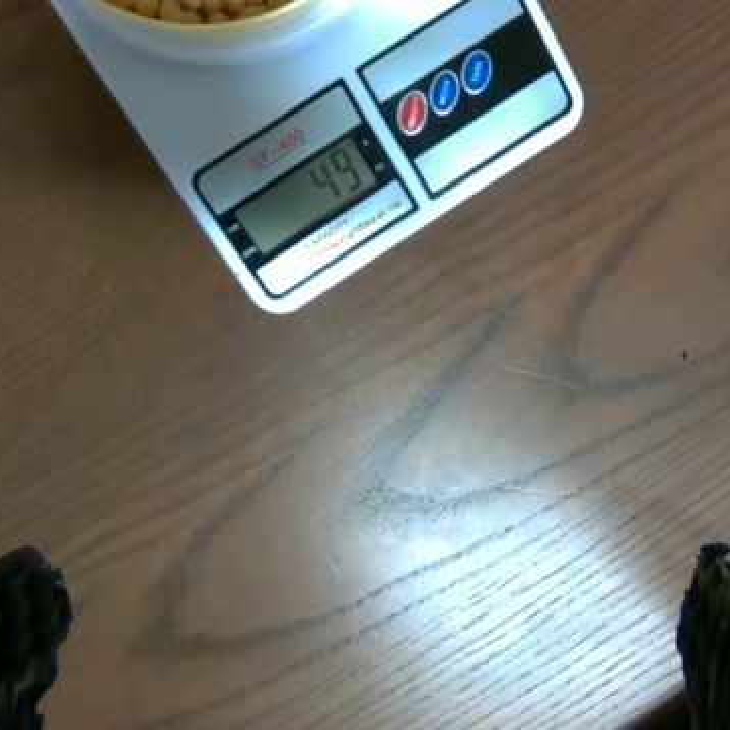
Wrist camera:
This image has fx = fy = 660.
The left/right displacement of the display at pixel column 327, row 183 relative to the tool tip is 2.0 cm to the left.
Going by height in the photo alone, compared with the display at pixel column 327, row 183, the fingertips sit lower.
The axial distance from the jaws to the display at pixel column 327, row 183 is 18.3 cm.
